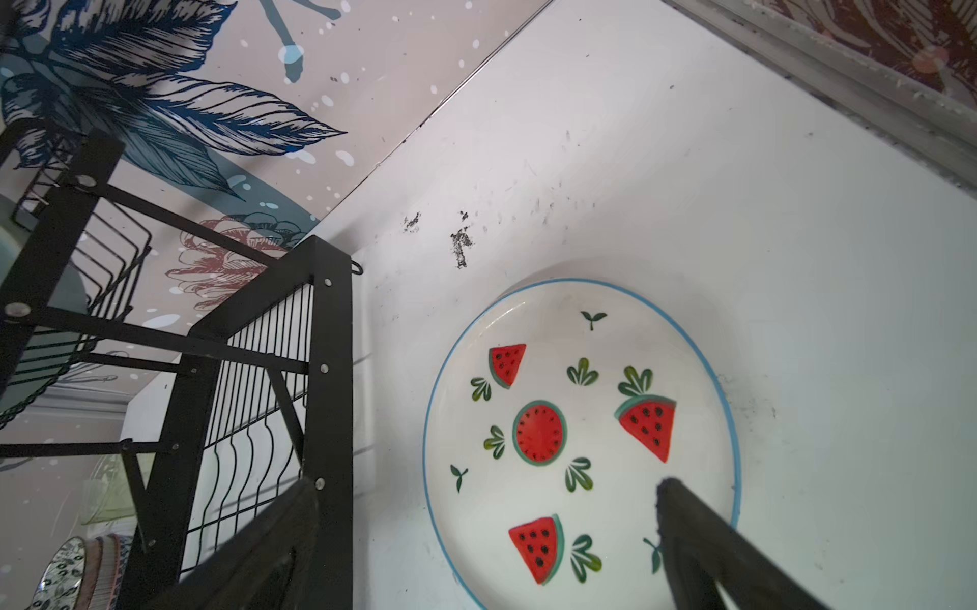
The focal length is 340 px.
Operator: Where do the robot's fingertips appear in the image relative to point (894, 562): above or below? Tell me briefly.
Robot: In the image, the robot's fingertips are above point (894, 562).
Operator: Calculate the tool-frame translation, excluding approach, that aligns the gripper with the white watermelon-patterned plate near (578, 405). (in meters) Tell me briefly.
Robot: You'd move 0.065 m right and 0.078 m down.
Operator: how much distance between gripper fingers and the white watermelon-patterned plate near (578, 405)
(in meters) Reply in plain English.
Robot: Distance from the fingertips to the white watermelon-patterned plate: 0.155 m.
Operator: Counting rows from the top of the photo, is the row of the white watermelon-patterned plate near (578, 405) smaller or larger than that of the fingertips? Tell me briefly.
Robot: The row number is smaller for the white watermelon-patterned plate near (578, 405).
